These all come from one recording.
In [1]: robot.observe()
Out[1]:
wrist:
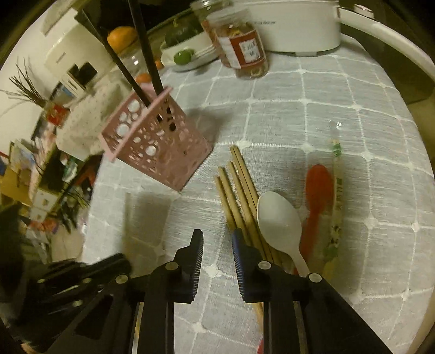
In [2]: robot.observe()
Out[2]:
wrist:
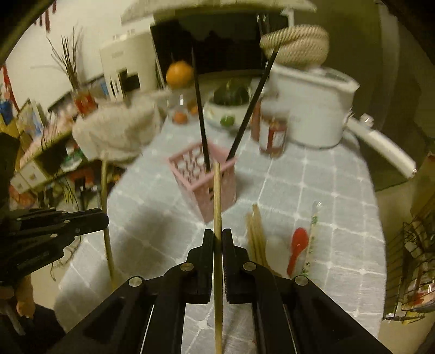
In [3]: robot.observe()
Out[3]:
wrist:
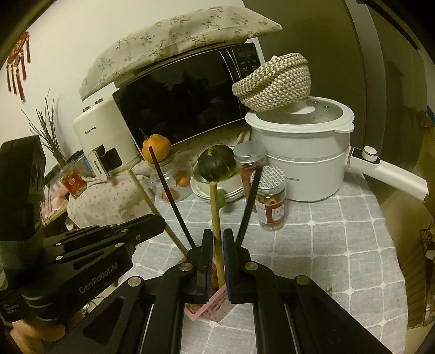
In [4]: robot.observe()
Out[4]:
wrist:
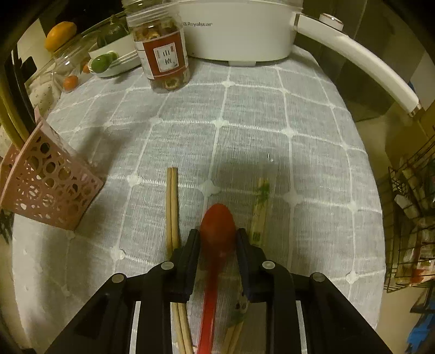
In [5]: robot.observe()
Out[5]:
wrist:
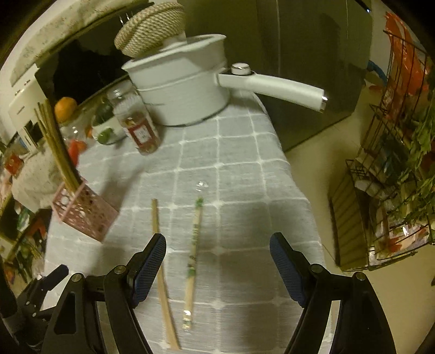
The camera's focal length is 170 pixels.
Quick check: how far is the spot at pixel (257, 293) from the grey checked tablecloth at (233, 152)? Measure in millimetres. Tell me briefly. 223 millimetres or so.
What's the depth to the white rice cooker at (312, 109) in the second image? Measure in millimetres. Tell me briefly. The camera is 269 millimetres from the white rice cooker at (312, 109) in the second image.
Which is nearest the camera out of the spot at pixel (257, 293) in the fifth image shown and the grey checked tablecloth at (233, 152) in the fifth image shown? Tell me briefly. Pretty sure it's the spot at pixel (257, 293) in the fifth image shown.
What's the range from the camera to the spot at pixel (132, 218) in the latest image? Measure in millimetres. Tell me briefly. It's roughly 251 millimetres from the lens.
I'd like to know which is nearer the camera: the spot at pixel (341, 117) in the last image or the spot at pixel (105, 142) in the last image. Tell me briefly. The spot at pixel (105, 142) in the last image is nearer.
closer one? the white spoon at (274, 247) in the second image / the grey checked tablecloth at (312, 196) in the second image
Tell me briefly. It looks like the white spoon is nearer.
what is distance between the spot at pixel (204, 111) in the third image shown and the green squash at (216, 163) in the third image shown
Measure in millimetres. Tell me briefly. That's roughly 185 millimetres.
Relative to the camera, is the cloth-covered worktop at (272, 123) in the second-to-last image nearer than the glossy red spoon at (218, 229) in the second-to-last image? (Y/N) N
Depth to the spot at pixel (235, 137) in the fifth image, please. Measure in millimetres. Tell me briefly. I'd say 306 millimetres.
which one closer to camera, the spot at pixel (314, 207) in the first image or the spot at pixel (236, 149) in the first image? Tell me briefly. the spot at pixel (314, 207) in the first image
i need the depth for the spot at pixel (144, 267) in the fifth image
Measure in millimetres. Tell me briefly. It's 76 millimetres away.
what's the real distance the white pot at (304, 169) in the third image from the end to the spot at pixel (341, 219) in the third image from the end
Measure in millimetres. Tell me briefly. Around 134 millimetres, point to point.
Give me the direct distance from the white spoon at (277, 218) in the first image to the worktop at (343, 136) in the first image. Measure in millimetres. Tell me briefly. The distance is about 118 millimetres.
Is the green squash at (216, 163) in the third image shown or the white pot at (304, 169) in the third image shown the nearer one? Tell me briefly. Going with the white pot.
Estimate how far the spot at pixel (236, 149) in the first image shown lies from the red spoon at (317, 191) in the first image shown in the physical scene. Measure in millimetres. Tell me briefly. My estimate is 97 millimetres.
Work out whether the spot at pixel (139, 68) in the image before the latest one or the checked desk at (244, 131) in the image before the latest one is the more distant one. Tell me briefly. I'd go with the spot at pixel (139, 68) in the image before the latest one.
